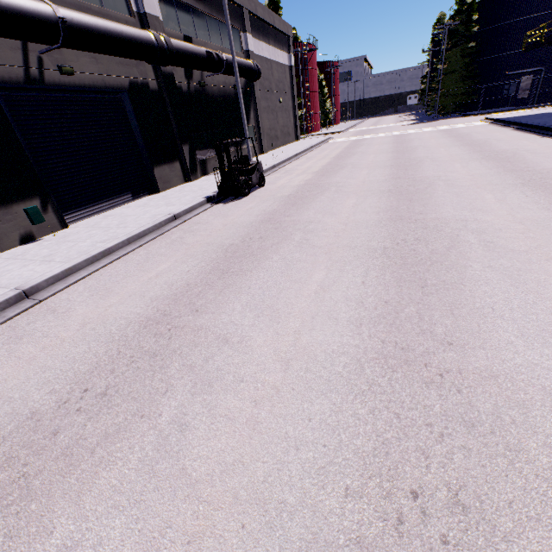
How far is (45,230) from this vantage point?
958cm

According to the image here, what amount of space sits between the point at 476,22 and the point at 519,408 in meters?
52.6

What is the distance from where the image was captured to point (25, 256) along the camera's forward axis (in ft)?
25.8

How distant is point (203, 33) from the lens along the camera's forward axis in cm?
1684

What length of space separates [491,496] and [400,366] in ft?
4.19

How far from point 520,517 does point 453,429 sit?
0.65 m

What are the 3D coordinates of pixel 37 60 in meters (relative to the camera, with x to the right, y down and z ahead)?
(-7.84, -7.08, 9.08)

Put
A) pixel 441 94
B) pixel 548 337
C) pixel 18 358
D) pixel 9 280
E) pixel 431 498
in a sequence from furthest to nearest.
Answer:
1. pixel 441 94
2. pixel 9 280
3. pixel 18 358
4. pixel 548 337
5. pixel 431 498

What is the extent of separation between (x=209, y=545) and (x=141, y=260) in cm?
634

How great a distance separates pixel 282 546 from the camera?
6.47 ft

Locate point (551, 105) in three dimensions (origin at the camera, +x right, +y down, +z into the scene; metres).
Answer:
(31.23, -19.31, 31.28)

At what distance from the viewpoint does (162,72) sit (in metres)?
13.6

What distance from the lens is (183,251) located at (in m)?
7.30

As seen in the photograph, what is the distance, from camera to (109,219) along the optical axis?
34.6 feet

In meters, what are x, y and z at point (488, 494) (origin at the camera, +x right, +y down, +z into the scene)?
(1.59, 1.64, 2.07)

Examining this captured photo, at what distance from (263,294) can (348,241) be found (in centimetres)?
267

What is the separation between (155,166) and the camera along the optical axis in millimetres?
13875

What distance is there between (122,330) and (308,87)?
165ft

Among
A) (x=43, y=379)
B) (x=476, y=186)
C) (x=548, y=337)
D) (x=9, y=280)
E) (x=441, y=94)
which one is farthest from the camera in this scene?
(x=441, y=94)

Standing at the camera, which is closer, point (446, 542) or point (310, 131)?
point (446, 542)

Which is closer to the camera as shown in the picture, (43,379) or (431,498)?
(431,498)

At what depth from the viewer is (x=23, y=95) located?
9.05 meters

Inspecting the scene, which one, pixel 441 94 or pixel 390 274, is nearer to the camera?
pixel 390 274
